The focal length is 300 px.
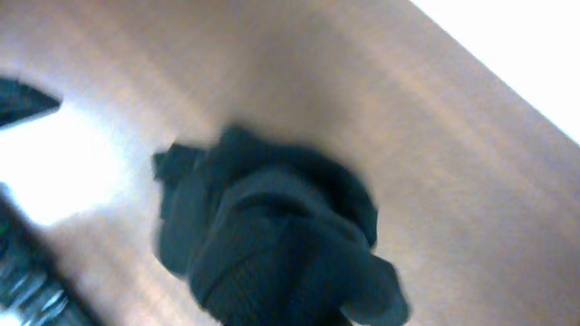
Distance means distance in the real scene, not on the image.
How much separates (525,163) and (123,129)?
2.162 ft

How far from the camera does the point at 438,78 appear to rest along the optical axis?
50.5 centimetres

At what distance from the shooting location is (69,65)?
1.596 feet

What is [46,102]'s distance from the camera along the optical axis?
0.270 ft

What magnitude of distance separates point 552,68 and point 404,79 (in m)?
0.211

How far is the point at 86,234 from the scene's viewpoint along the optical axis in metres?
0.438

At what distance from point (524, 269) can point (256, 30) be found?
0.580 meters

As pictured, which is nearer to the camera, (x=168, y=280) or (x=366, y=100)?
(x=168, y=280)

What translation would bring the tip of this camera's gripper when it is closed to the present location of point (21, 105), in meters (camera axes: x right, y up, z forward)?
(-0.072, 0.050, -0.016)

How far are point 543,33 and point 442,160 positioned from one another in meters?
0.225

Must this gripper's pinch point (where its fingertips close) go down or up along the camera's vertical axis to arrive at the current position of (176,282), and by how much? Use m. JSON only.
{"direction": "down", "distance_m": 0.142}

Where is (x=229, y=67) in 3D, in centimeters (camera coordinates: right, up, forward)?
(-9.7, 16.0, 49.5)

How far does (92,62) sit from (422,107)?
56.0 cm

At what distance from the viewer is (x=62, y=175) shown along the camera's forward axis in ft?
1.486

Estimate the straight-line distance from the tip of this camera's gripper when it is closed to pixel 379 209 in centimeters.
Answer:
39.5

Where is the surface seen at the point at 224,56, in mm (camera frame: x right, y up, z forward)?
(-107, 179, 498)

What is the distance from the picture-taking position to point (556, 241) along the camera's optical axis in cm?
46.0

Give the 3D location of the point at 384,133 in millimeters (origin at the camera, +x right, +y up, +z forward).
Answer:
(160, 47, 484)

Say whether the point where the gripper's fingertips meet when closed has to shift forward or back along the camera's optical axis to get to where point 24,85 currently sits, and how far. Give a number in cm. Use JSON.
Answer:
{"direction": "back", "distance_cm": 2.0}

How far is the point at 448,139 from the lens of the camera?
48.5cm

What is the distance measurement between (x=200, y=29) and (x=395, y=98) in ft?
1.163

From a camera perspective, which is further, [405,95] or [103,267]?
[405,95]

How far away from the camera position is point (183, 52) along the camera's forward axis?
497 millimetres

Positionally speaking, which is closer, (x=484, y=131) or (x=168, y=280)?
(x=168, y=280)

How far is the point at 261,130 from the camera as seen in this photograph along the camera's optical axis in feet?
1.564
